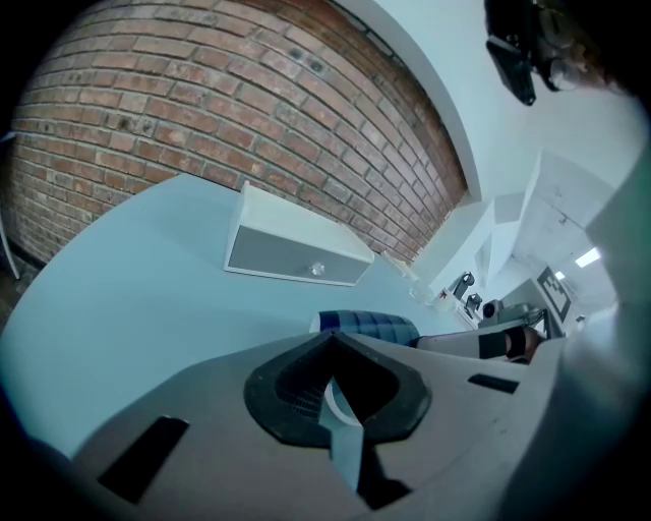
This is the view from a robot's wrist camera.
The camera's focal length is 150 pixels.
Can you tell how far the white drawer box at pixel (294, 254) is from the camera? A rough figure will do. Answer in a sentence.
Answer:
The distance between the lens and the white drawer box at pixel (294, 254) is 0.20 m.
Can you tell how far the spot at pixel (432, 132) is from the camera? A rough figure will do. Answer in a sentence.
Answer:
The distance between the lens and the spot at pixel (432, 132) is 0.48 m.
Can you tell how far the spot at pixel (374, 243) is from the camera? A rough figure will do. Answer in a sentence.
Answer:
The distance between the lens and the spot at pixel (374, 243) is 0.75 m.
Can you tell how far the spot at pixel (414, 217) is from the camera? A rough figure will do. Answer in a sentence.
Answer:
The distance between the lens and the spot at pixel (414, 217) is 0.74 m.
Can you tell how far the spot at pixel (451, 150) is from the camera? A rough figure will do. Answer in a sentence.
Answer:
The distance between the lens and the spot at pixel (451, 150) is 0.56 m.
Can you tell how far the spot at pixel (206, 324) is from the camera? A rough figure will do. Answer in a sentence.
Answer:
The distance between the lens and the spot at pixel (206, 324) is 0.11 m.
